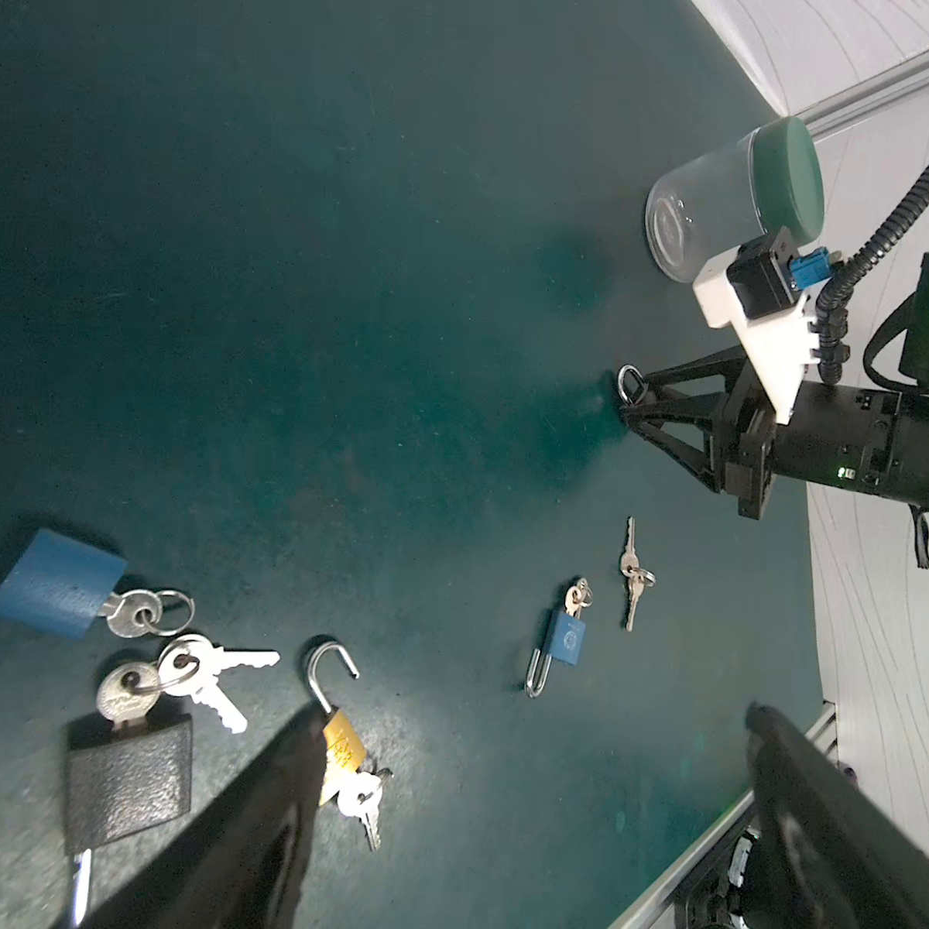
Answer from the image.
(1) Suppose I flip the picture like a mirror. Where does the key at x=360, y=795 land relative to the green lid at x=783, y=152: right or left?
Solution: right
(2) Suppose you tipped the photo onto its side so its top edge faced right. Which of the green lid at x=783, y=152 or the brass padlock at x=344, y=746 would sit nearer the right edge?
Solution: the green lid
(3) If this picture were rotated 90 degrees counterclockwise, which of the green lid at x=783, y=152 or the key at x=360, y=795 would be further left?
Solution: the green lid
(4) Viewed from the camera, which direction does the key at x=360, y=795 move if it trades places with the green lid at x=783, y=152: left or right?
Solution: right
